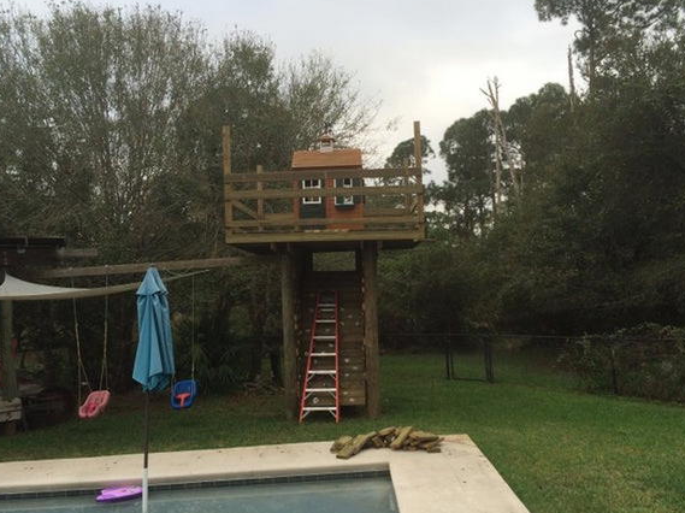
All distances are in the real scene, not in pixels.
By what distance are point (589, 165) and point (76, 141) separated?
1395 centimetres

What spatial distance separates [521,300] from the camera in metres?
22.4

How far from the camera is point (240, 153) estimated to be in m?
14.5

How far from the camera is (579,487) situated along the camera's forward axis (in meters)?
6.21

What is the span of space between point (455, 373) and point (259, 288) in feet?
19.5

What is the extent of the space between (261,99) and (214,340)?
5.87m

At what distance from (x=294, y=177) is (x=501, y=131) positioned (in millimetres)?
26967

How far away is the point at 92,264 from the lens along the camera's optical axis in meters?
13.1

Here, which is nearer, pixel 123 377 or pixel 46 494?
pixel 46 494

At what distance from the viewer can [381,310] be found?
2536cm

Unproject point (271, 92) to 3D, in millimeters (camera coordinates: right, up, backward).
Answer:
(-1664, 3853, -15176)

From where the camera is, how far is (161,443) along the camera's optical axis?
931cm

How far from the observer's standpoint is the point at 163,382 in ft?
20.3

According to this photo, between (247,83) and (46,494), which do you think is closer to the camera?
(46,494)

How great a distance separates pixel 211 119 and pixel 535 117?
22.2 metres

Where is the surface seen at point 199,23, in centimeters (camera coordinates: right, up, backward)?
(-315, 513, -1425)

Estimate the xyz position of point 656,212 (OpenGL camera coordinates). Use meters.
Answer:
(8.38, 1.17, -17.17)

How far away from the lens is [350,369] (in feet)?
37.9

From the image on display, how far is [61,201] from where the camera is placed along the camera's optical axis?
1271 centimetres

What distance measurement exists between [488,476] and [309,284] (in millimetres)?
7190

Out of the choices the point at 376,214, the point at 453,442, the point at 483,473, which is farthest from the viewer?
the point at 376,214

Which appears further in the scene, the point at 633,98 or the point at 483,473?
the point at 633,98

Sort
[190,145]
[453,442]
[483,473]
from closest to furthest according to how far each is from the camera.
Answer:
[483,473], [453,442], [190,145]
